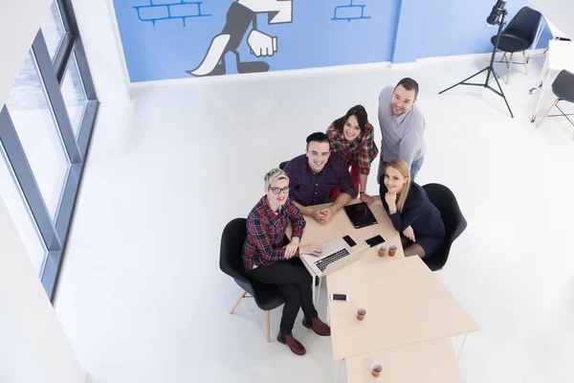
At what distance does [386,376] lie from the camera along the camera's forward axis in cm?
316

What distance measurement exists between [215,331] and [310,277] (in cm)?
96

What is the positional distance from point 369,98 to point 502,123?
1.73 m

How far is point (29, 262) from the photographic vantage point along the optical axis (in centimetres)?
309

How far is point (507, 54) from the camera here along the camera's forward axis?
8.04m

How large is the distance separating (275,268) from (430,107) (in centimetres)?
398

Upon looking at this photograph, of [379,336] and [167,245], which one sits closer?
[379,336]

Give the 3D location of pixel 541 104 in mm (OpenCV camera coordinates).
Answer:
(3409, -1158, 6988)

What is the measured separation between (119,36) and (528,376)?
6052mm

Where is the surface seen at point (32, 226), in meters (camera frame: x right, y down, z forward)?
(-2.32, 0.32, 4.75)

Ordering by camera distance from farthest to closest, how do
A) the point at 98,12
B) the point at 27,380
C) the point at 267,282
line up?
the point at 98,12, the point at 267,282, the point at 27,380

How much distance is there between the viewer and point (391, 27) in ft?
24.4

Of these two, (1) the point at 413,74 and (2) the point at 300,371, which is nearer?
(2) the point at 300,371

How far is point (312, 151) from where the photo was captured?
159 inches

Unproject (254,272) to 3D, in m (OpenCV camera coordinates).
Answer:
(-0.24, 0.61, 3.93)

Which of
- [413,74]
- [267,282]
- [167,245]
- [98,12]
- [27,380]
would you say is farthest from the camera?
[413,74]

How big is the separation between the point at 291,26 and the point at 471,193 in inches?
133

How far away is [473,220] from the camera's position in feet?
17.4

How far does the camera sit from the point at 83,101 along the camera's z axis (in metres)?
6.89

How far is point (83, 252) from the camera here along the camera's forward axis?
4.98m

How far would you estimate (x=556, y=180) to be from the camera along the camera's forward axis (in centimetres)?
577

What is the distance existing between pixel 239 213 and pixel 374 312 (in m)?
2.28

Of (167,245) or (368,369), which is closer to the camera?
(368,369)
